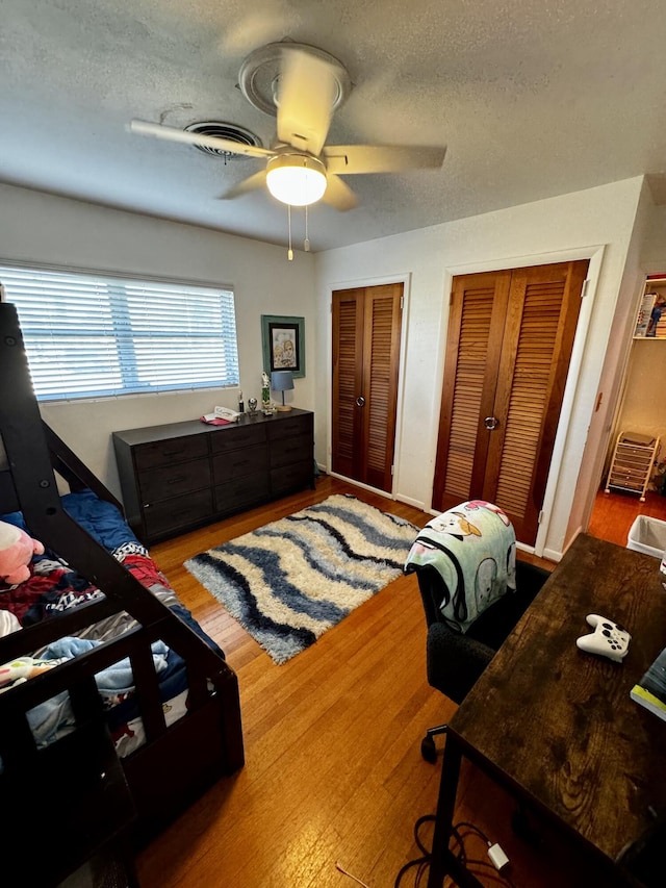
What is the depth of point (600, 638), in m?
0.982
